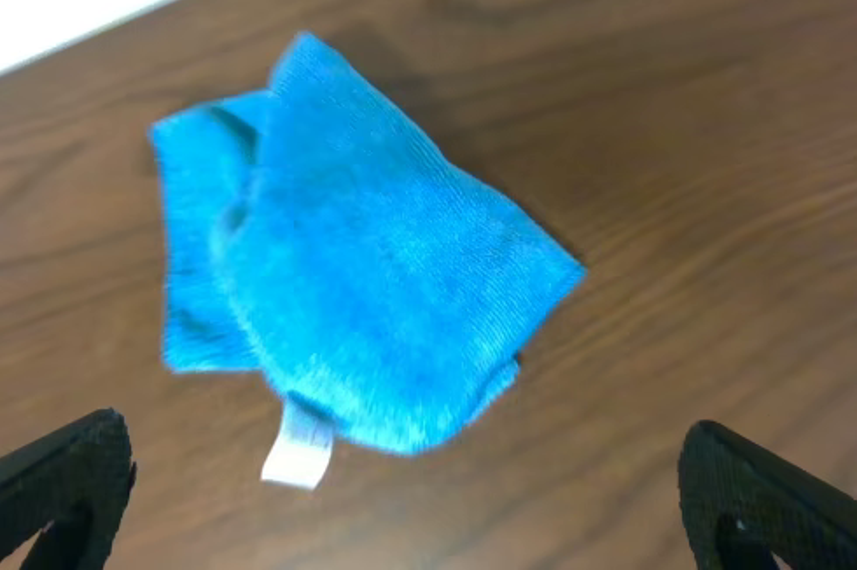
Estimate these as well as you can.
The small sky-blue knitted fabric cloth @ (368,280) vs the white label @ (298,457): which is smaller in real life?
The white label
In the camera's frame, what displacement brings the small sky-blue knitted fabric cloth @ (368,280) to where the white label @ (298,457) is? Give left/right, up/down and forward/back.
Left: 1.0 inches, down: 2.5 inches, back: 0.5 inches
